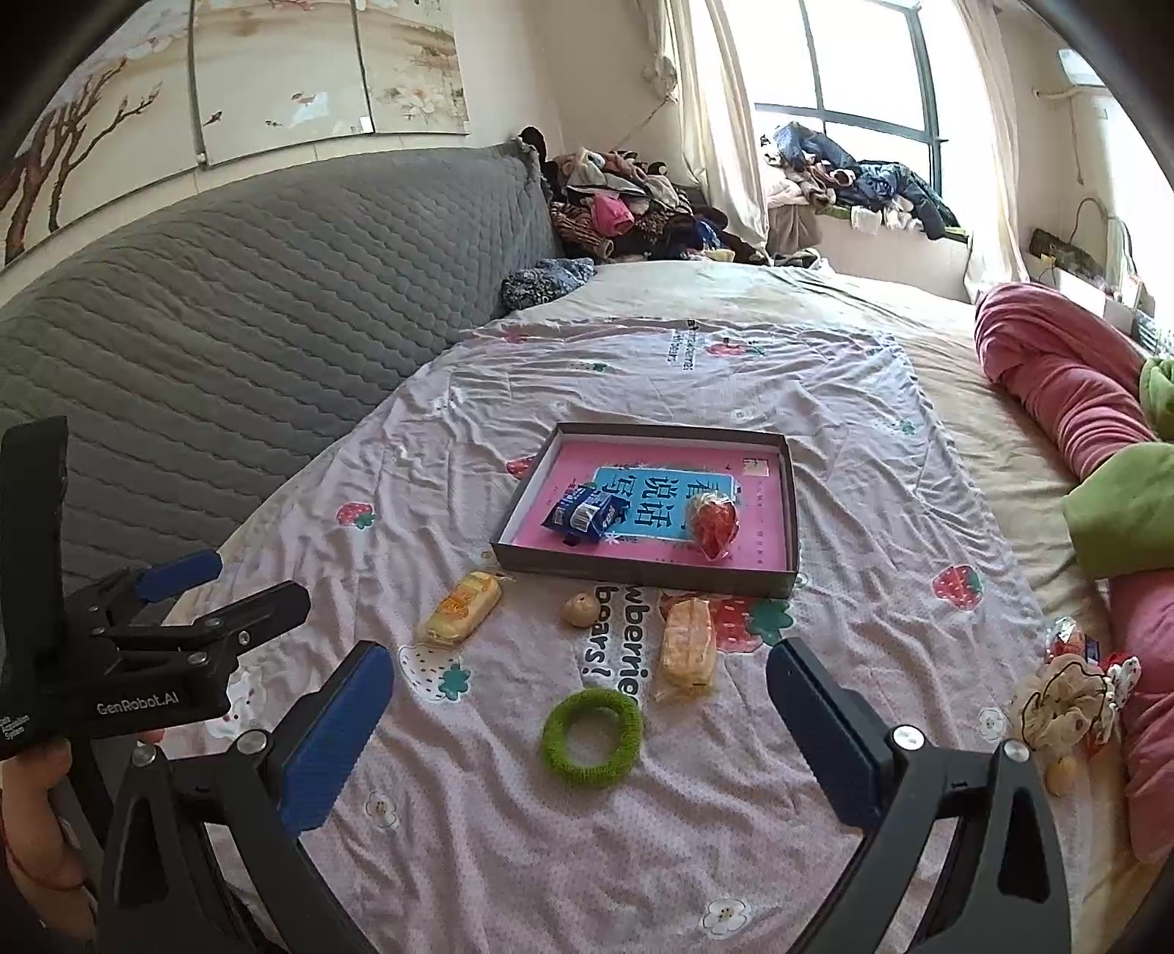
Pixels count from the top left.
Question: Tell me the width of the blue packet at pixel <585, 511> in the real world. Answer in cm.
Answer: 6.2 centimetres.

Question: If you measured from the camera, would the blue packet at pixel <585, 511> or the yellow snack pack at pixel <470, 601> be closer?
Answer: The yellow snack pack.

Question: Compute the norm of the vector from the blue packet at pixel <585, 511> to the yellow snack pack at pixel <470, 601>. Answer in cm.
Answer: 15.1 centimetres.

